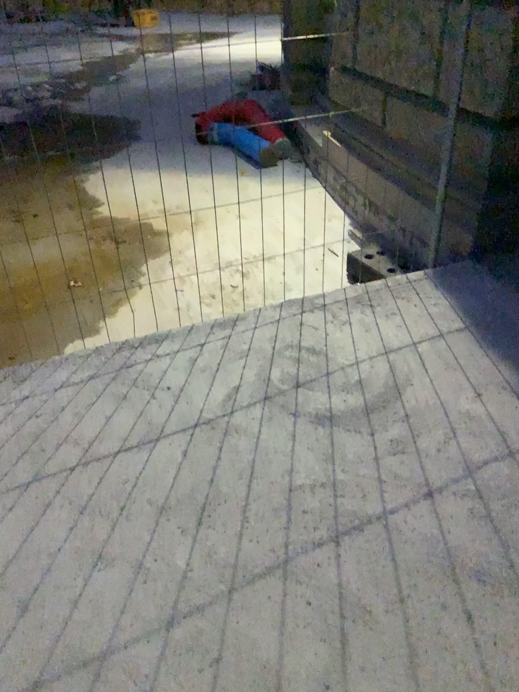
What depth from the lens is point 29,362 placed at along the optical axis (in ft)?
8.79

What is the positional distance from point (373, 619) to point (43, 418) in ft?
4.29

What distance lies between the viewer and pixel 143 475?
5.93 ft

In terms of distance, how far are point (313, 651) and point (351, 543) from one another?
1.02ft

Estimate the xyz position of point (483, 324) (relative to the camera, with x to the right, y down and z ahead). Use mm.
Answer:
(936, -59, 2383)

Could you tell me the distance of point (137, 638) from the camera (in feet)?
4.52

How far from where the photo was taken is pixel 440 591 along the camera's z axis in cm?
143

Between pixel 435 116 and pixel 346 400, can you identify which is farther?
pixel 435 116

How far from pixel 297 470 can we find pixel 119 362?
94cm

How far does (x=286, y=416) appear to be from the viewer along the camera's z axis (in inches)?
78.6

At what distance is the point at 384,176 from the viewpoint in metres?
3.62

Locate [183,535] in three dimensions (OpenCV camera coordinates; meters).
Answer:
(-0.21, 0.55, 1.62)

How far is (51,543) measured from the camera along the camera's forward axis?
5.32 feet

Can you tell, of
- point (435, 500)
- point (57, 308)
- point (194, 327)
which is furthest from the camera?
point (57, 308)

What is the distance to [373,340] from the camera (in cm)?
234

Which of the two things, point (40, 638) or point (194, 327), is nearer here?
point (40, 638)

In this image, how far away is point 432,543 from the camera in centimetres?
154

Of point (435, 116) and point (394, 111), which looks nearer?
point (435, 116)

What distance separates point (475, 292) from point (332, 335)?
29.4 inches

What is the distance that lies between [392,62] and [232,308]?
1748 mm

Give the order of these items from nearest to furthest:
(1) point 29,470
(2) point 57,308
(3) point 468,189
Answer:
(1) point 29,470 < (3) point 468,189 < (2) point 57,308

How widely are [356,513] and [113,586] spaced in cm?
69

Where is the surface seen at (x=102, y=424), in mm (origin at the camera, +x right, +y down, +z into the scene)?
(-547, 302, 2016)
